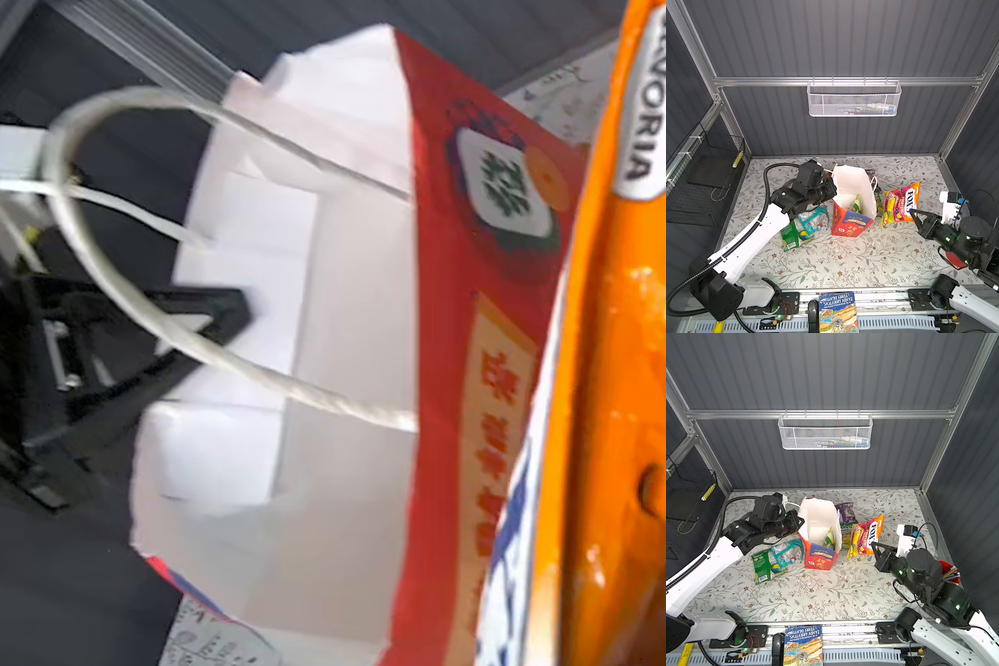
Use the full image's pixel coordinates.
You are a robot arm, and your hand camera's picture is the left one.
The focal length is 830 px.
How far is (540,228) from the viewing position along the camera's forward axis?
30.9 cm

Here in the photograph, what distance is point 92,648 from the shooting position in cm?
86.0

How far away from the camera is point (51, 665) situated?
841 mm

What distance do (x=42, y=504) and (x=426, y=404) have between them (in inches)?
6.63

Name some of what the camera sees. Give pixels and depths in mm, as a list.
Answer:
- red paper bag [293,324]: 356 mm

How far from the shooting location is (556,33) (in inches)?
30.66

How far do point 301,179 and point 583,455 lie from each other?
293 mm

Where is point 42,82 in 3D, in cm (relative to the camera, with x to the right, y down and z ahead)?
(-27.3, -23.8, 91.5)

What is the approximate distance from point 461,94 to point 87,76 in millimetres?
712

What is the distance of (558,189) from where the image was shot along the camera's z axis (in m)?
0.327

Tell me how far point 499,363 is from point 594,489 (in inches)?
7.86

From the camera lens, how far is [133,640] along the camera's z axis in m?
0.882

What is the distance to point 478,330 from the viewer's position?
27.8 cm

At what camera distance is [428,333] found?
267mm

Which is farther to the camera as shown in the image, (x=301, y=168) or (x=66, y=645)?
(x=66, y=645)

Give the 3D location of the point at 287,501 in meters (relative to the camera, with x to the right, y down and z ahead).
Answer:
(-0.012, 0.059, 0.335)
